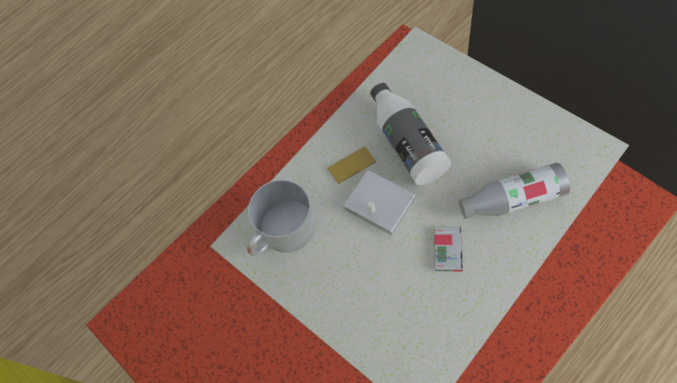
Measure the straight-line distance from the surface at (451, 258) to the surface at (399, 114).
0.225 m
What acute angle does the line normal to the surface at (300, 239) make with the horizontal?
2°
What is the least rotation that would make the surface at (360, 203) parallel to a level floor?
0°
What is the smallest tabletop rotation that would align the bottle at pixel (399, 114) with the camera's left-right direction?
64°
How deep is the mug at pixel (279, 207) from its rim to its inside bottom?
0.066 m
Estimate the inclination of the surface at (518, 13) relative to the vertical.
0°
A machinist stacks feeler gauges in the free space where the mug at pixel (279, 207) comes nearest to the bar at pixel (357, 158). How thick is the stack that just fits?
0.058 m
